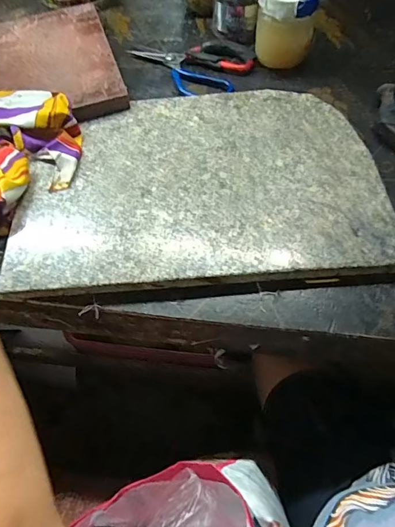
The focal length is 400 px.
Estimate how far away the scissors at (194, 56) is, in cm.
58.5
